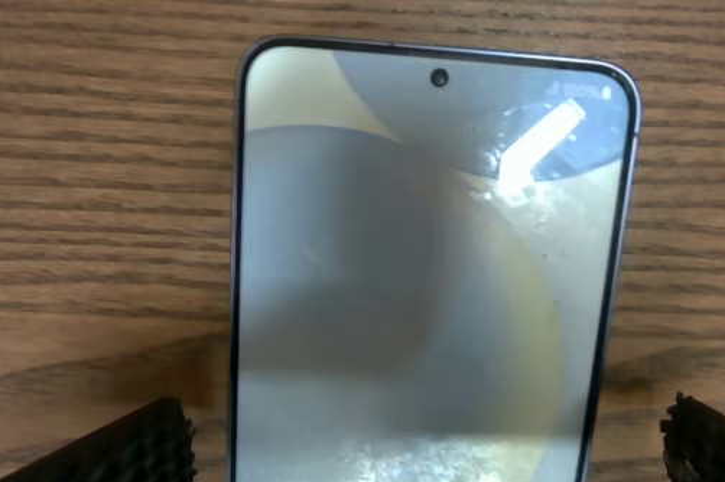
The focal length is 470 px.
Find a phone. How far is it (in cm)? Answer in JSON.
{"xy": [435, 159], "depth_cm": 9.2}
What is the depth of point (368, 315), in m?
0.097
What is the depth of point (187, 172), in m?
0.097
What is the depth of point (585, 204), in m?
0.093
